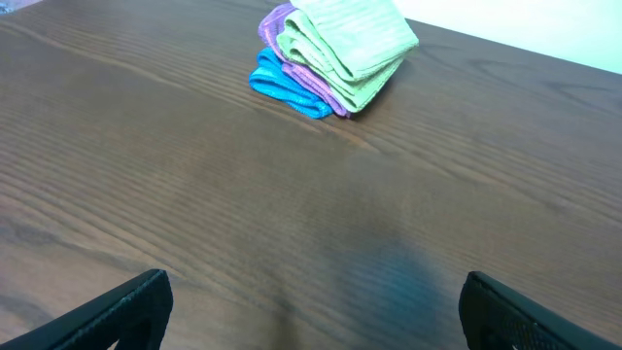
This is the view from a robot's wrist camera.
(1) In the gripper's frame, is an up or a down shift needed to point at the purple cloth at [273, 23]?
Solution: up
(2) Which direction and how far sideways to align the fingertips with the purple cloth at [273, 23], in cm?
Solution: left: 3.9
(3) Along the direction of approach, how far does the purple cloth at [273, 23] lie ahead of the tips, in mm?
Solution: 277
